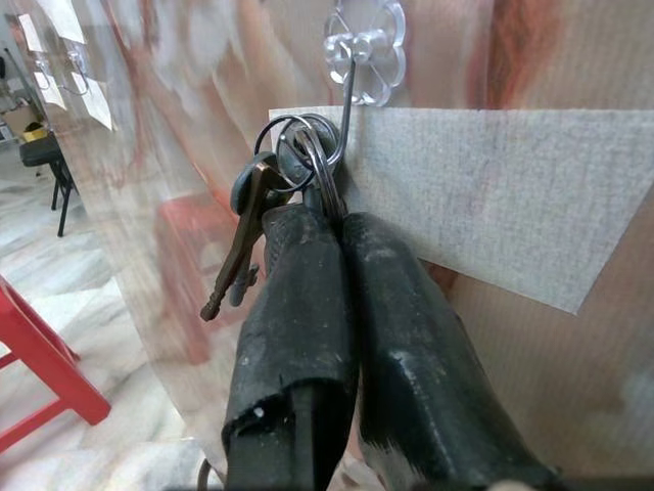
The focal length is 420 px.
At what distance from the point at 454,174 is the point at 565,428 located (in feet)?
0.189

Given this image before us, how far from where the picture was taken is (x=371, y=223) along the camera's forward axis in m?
0.094

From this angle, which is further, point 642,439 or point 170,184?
point 170,184

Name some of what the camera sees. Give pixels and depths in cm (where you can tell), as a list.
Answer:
- tape strip (489, 195): 7.5 cm
- clear hook (361, 45)
- keys (290, 168): 11.5 cm

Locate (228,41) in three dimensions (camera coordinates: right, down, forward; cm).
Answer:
(-3.0, -6.2, 12.6)

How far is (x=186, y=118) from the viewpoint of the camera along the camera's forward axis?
0.579 ft

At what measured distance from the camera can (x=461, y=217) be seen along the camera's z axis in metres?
0.082

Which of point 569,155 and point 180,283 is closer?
point 569,155

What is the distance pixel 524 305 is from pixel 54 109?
1.996ft

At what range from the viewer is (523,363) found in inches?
3.36

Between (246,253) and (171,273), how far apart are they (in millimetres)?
220

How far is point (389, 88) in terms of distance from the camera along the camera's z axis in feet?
0.274

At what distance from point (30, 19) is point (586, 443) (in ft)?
1.749

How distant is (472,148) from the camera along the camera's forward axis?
7.5cm

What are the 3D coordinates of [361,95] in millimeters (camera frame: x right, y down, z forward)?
(8, -32, 89)

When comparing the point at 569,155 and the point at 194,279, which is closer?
the point at 569,155

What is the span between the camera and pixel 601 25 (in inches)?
2.12

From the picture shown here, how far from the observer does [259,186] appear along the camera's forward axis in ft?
0.362
